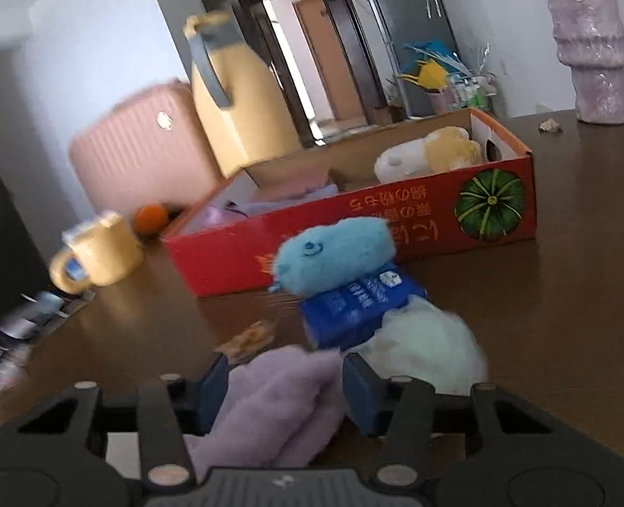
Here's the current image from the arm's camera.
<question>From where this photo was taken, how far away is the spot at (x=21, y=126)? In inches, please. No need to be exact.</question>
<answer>118 in</answer>
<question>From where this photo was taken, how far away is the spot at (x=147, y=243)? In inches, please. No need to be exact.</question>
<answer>24 in</answer>
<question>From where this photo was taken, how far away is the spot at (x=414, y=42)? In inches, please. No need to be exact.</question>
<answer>104 in</answer>
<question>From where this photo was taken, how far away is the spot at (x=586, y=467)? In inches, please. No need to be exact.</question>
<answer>2 in</answer>
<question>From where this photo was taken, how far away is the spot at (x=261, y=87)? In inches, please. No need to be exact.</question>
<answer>22 in</answer>
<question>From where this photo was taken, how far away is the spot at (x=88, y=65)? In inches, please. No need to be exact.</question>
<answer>103 in</answer>
